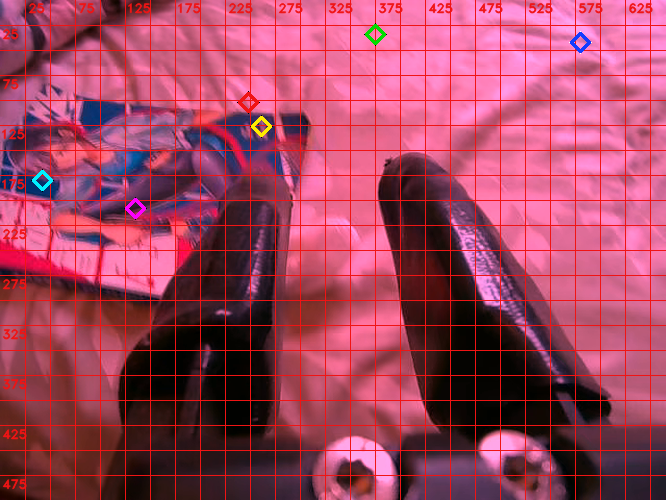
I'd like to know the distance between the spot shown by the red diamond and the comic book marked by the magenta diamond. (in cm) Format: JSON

{"estimate_cm": 13.2}

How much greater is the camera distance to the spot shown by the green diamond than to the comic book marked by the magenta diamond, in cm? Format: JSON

{"estimate_cm": 12.5}

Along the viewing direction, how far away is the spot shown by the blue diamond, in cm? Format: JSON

{"estimate_cm": 39.7}

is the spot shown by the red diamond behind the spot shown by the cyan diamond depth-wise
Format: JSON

{"estimate": true}

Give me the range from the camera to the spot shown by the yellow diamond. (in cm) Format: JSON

{"estimate_cm": 30.0}

